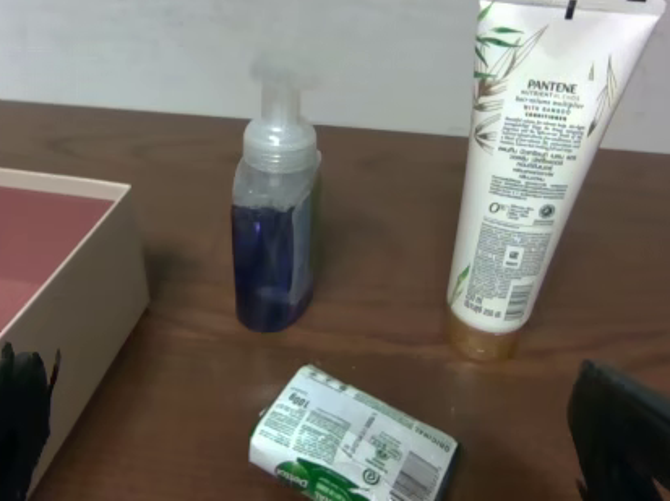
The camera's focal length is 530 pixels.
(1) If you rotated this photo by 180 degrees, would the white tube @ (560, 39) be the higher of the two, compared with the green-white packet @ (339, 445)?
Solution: no
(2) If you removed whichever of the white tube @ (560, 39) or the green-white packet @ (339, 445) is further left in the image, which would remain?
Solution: the white tube
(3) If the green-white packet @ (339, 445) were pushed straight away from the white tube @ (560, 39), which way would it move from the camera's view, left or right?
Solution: left
